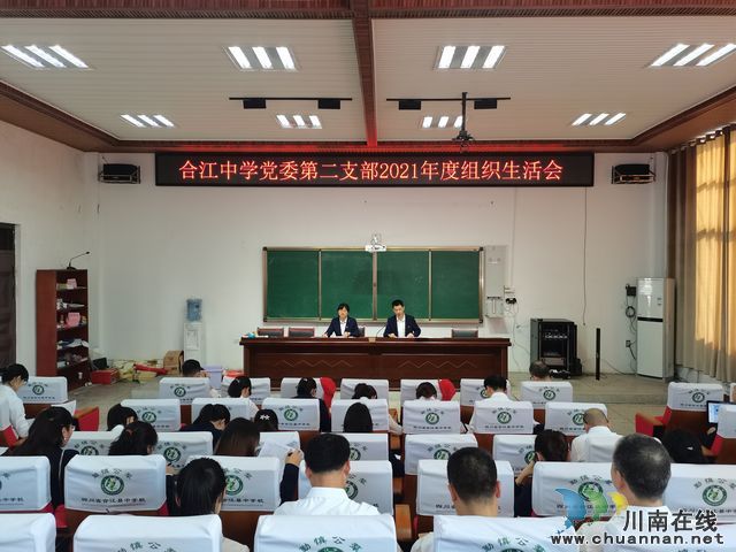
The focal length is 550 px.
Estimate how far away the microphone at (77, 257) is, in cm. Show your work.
Edge pixels: (86, 251), (69, 269)
Real size across the line of sight: about 38.7 cm
Apparent size = sqrt((86 - 69)^2 + (269 - 251)^2) = 25 px
Distance = focal length * real size / apparent size = 550 * 38.7 / 25 = 851.4 cm
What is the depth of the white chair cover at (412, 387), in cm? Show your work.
Edge pixels: (399, 391), (439, 388)
Real size across the line of sight: about 35.2 cm
Apparent size = sqrt((439 - 399)^2 + (391 - 388)^2) = 40 px
Distance = focal length * real size / apparent size = 550 * 35.2 / 40 = 484.0 cm
